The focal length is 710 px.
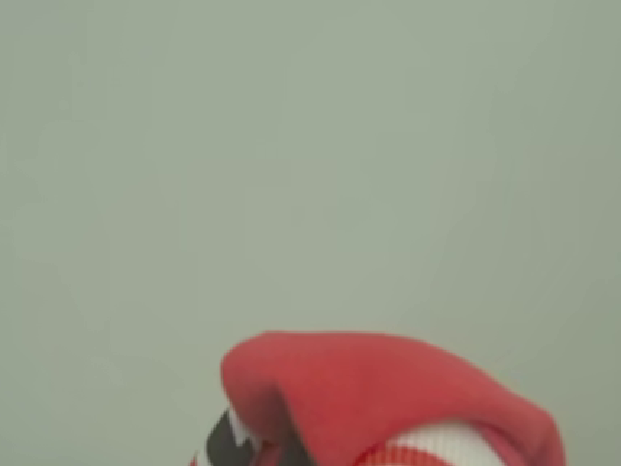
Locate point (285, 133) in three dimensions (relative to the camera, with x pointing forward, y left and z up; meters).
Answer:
(0.739, 0.025, 0.096)

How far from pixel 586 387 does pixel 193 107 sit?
0.499m

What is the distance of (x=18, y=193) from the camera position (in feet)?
2.280

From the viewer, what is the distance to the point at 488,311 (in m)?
0.788

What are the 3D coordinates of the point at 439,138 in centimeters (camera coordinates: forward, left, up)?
(76.2, -13.2, 9.6)

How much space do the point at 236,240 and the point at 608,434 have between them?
459 mm

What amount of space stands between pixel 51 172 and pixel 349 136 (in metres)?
0.289

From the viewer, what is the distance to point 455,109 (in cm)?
76.2

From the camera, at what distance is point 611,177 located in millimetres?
746

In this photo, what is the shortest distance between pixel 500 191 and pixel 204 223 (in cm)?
31.2

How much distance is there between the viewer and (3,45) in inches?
26.88

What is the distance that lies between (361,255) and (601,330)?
0.266 metres

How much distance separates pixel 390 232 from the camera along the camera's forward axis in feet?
2.511

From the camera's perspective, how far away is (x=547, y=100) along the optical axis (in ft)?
2.543

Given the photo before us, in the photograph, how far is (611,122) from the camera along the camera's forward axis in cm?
76.7

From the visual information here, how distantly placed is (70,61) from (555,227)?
1.640 ft

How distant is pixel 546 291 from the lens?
2.415ft

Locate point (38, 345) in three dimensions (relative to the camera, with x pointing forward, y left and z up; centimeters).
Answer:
(71.2, 27.2, -11.2)
